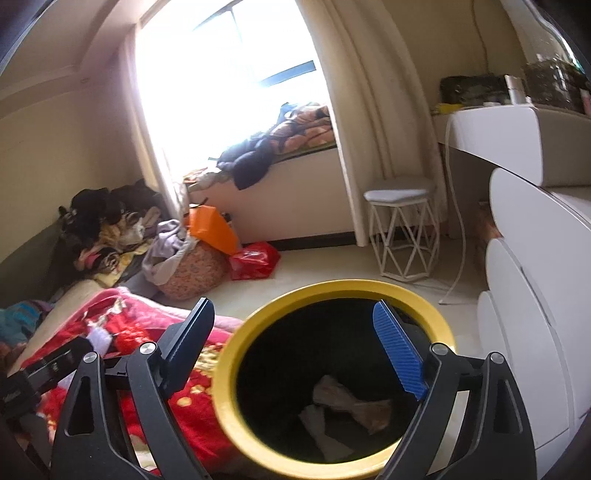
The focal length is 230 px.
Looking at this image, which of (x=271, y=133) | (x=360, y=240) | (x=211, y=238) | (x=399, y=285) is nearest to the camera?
(x=399, y=285)

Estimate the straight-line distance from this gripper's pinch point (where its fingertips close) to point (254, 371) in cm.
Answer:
20.3

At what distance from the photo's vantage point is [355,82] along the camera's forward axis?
0.898 meters

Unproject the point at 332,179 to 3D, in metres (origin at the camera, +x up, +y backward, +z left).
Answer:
(0.376, -1.318, -0.235)

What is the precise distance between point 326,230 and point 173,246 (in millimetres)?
1051

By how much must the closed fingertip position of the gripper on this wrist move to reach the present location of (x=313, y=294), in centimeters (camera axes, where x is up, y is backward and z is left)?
(-3.9, -19.4, -2.7)

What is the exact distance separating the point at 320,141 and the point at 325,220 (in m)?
0.515

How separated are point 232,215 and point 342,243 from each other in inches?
33.89

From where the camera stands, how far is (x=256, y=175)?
1.435 metres

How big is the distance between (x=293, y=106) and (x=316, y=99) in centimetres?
15.8

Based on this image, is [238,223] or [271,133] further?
[238,223]

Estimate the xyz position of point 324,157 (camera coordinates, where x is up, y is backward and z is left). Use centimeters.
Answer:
(49.9, -126.8, -17.8)

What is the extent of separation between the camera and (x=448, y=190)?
100.0 centimetres

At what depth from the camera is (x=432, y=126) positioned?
0.877m

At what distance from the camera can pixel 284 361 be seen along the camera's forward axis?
0.313 m

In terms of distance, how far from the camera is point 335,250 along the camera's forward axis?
148.4 centimetres

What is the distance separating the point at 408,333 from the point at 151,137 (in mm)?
2065

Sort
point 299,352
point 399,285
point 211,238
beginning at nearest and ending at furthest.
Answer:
point 299,352, point 399,285, point 211,238

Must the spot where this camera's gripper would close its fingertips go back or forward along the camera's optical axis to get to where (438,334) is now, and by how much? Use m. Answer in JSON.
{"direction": "forward", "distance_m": 0.060}

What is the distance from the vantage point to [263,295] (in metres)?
1.295

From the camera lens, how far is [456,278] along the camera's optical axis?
33.80 inches

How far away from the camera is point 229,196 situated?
5.419ft

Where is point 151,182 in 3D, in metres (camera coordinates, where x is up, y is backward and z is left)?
(0.522, -1.660, 1.249)

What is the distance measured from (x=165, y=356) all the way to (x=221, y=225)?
1.559 m

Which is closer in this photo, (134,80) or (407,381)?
(407,381)

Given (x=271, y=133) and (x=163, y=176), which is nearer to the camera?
(x=271, y=133)

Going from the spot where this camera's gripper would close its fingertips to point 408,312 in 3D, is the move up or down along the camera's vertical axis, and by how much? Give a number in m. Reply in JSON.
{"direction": "down", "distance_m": 0.050}
